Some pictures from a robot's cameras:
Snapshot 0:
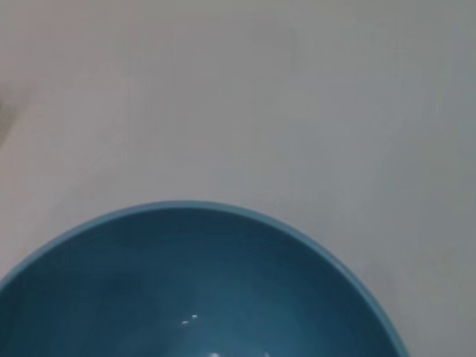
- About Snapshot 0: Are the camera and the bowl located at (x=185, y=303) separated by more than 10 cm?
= Yes
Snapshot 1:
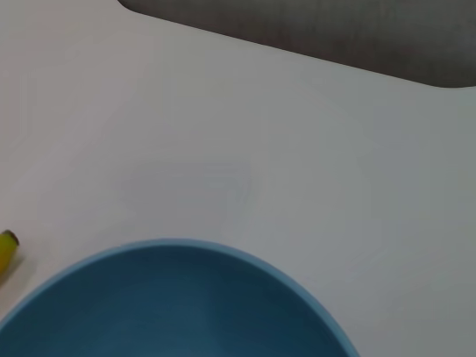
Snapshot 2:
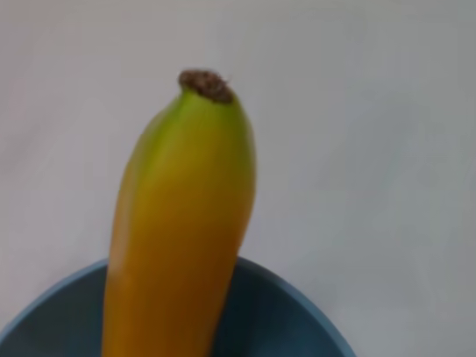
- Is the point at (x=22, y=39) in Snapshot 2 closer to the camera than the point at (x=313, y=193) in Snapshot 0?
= No
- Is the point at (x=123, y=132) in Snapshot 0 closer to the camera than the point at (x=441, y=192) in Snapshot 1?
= Yes
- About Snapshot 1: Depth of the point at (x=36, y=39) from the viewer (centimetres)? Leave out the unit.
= 50.5
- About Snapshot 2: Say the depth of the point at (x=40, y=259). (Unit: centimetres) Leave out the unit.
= 31.5
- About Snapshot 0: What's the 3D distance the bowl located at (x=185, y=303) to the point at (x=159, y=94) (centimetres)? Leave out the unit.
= 12.6
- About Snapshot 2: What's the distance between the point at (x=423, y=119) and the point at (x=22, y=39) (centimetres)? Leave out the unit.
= 29.0
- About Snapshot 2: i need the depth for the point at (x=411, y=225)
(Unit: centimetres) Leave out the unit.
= 28.5
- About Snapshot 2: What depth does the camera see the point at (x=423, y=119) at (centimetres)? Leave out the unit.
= 31.1
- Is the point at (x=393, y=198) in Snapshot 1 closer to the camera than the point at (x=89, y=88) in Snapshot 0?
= No
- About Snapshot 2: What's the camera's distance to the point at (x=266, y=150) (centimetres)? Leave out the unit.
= 32.2
